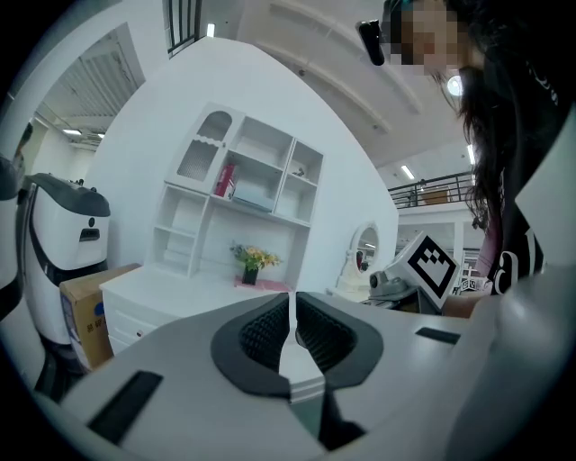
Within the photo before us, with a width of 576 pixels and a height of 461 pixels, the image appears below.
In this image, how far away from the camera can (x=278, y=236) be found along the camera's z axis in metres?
1.127

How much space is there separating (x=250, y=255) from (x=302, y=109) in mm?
1628

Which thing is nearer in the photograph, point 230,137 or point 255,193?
point 230,137

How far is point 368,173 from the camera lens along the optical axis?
5.524 feet

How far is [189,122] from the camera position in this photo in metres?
0.828

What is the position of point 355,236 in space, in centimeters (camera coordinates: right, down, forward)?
(76.7, 9.4, 149.8)

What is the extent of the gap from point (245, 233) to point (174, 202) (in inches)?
22.14

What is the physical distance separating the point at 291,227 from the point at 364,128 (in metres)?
5.034

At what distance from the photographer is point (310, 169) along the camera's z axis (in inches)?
46.58

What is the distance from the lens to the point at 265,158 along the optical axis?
3.609ft

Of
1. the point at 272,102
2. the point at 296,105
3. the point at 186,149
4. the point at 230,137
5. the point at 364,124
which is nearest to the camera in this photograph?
the point at 186,149

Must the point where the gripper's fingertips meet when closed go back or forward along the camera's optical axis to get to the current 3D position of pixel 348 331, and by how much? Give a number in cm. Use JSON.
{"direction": "back", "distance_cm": 5.3}

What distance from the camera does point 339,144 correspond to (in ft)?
4.785

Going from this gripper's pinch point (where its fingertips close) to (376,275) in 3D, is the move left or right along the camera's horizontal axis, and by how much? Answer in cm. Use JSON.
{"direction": "right", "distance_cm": 11.3}

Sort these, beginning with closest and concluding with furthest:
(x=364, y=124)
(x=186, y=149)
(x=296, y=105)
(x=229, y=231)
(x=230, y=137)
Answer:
1. (x=186, y=149)
2. (x=230, y=137)
3. (x=229, y=231)
4. (x=296, y=105)
5. (x=364, y=124)

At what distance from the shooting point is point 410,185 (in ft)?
10.943

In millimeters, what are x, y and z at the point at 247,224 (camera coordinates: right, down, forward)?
(-329, -29, 1030)

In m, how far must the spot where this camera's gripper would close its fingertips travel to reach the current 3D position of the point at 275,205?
0.808

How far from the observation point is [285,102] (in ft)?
3.820

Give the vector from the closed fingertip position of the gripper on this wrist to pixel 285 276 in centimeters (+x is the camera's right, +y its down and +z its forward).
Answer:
(-4.7, 36.1, 101.0)

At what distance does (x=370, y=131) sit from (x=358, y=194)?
4.209 meters

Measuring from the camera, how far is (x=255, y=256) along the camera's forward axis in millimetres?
810

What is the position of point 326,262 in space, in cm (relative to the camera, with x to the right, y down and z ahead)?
(36.6, 34.9, 133.9)

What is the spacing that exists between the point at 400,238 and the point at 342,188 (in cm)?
507.9

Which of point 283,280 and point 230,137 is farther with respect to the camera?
point 283,280

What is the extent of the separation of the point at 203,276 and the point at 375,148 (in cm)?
607.8

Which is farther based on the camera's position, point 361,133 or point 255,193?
point 361,133
